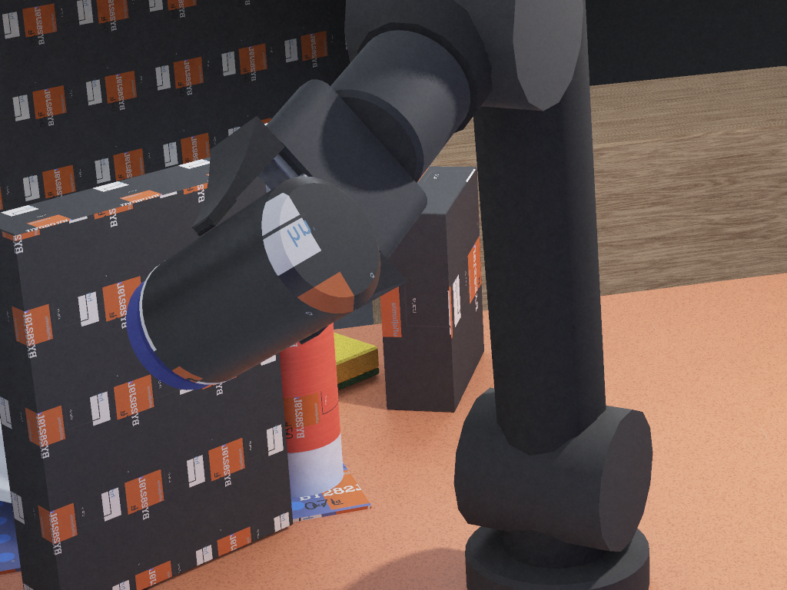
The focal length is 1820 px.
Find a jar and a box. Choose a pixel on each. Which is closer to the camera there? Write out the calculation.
Jar: pixel (254, 285), depth ≈ 85.9 cm
Box: pixel (436, 298), depth ≈ 160.8 cm
Depths: 85.9 < 160.8
Answer: jar
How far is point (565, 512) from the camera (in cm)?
124.7
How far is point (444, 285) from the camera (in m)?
1.60
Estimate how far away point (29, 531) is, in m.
1.32
